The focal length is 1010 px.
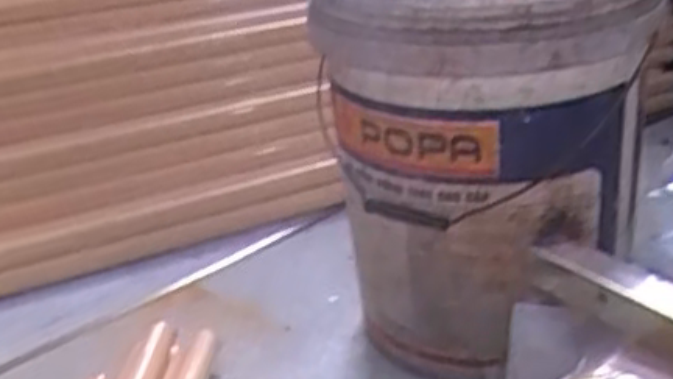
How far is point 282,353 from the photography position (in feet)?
3.24

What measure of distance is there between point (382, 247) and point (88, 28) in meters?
0.63

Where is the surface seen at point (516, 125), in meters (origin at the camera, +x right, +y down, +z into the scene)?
(0.141, -0.050, 0.786)

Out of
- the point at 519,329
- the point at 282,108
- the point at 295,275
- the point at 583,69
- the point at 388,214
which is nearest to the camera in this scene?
the point at 519,329

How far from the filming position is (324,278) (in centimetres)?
109.5

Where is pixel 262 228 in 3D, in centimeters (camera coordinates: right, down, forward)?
(-8.7, 4.6, 120.0)

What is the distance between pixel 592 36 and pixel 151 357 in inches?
18.38

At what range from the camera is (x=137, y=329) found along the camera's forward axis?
107.9 cm

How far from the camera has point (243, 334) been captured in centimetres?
104.0

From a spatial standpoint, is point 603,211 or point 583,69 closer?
point 583,69

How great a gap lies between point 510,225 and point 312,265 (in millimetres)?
350

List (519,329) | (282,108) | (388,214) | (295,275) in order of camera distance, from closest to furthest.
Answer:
(519,329) → (388,214) → (295,275) → (282,108)

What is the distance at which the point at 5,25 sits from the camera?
4.535 feet

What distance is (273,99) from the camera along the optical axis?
4.195 ft

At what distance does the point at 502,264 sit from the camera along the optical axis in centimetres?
81.2

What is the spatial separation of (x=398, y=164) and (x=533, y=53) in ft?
0.47

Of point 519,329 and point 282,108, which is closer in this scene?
point 519,329

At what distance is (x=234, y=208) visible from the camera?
124.9cm

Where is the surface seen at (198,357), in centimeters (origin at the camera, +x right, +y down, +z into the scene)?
(-12.2, 14.8, 90.4)

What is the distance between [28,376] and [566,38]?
24.18 inches

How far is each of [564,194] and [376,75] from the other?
0.610 ft

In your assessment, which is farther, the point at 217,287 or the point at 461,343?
the point at 217,287

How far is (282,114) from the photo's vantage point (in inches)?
50.21
